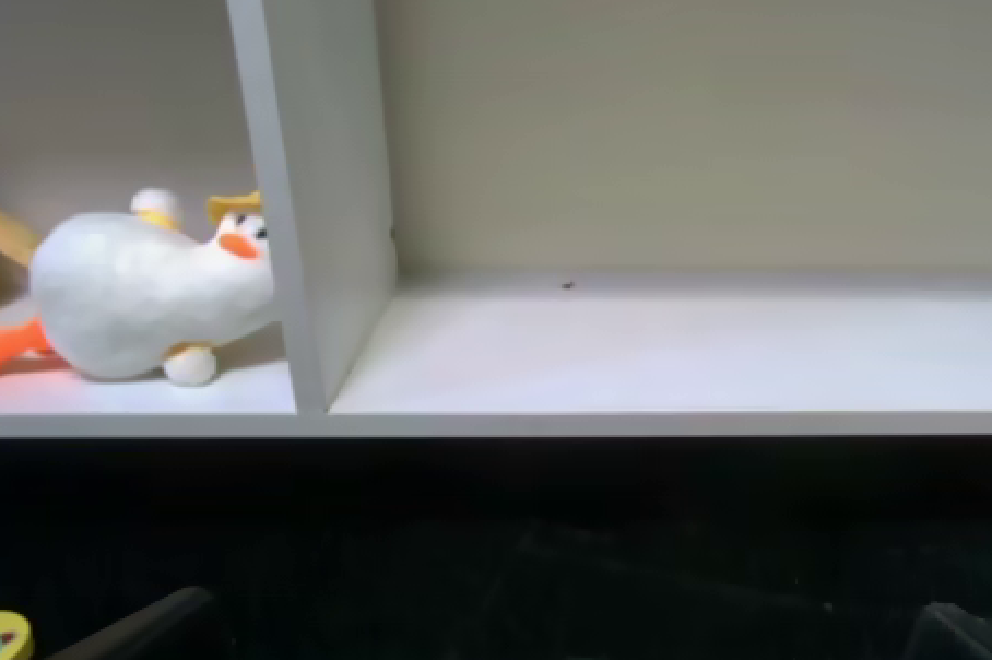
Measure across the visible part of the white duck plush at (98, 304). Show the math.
Physical size ≈ 7.4 cm
Endpoints: (98, 215), (98, 376)
Size in pixels = 376 − 215 = 161 px
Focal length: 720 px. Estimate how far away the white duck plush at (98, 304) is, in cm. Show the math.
Distance from the camera = focal length × physical size / size in pixels = 720 × 7.4 / 161 = 33.1 cm
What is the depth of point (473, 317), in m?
0.414
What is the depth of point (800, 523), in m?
0.390
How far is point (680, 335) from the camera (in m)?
0.392
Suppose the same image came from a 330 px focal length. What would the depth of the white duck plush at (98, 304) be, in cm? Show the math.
Distance from the camera = focal length × physical size / size in pixels = 330 × 7.4 / 161 = 15.2 cm
